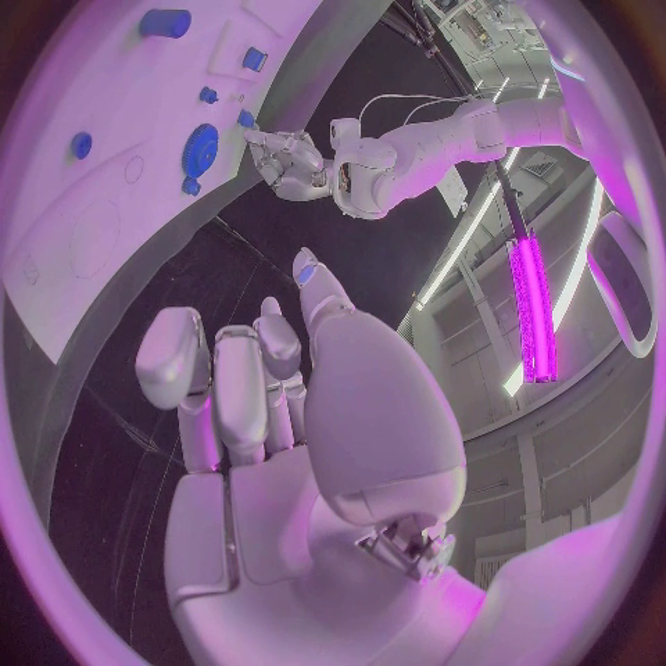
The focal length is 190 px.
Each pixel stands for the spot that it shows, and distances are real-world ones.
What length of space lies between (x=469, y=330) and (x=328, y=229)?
2679 millimetres

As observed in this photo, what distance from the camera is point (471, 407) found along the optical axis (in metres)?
2.241

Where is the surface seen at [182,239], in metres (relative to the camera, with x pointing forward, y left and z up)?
(0.264, 0.261, 0.134)

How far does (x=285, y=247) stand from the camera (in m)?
0.990

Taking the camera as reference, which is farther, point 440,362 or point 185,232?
point 440,362

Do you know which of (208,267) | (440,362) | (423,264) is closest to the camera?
(208,267)

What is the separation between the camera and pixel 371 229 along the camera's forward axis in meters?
1.024

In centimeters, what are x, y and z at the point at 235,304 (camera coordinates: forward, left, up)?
(80.4, 42.3, 10.1)

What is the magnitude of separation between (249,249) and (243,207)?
187 mm

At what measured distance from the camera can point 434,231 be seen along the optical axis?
3.494ft

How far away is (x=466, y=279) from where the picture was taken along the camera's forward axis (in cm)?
220.8

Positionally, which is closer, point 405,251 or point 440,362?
point 405,251

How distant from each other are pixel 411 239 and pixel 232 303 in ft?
3.553

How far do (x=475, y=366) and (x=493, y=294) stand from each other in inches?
35.88

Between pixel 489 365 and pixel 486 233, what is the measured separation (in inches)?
75.10

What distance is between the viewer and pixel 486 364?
2148 mm

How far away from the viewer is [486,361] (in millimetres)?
2151

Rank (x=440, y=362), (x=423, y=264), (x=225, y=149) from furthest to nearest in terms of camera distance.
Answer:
(x=440, y=362) > (x=423, y=264) > (x=225, y=149)

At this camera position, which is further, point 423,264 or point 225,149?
point 423,264

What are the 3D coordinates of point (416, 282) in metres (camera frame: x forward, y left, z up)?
(1.215, -0.636, 0.280)

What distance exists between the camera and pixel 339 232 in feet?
3.302

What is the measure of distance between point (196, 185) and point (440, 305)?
11.105ft

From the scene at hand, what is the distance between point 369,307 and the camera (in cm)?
123.1
